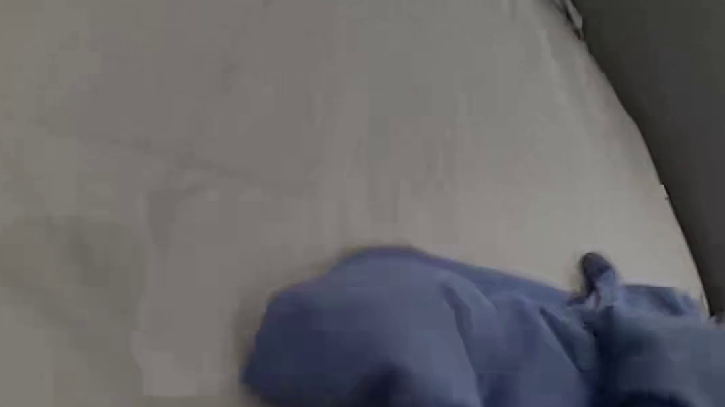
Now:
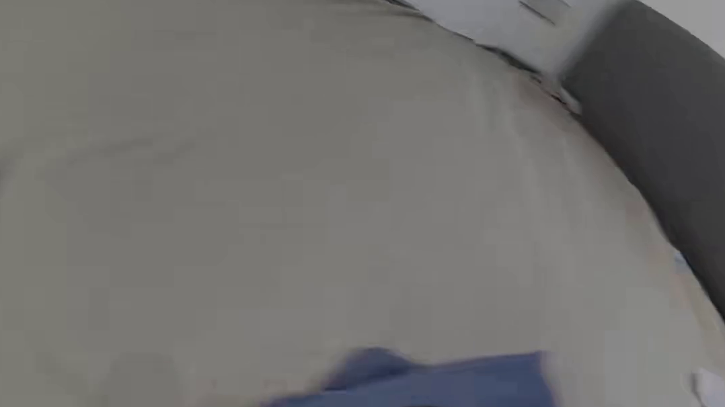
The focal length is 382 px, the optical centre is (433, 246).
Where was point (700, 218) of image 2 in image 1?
[692, 171]
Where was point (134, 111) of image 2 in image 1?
out of view
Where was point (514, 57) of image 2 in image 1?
out of view
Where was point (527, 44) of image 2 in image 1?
out of view
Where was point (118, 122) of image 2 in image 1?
out of view
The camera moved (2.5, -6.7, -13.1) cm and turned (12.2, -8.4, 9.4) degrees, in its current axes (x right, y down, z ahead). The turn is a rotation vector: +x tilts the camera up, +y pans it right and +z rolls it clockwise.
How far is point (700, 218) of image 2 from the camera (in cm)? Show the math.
Match in image 1: (692, 171)
Lens distortion: too large to triangulate
Depth ≈ 92.9 cm
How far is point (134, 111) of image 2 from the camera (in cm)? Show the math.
Match in image 1: out of view, so can't triangulate
Depth ≈ 27.3 cm
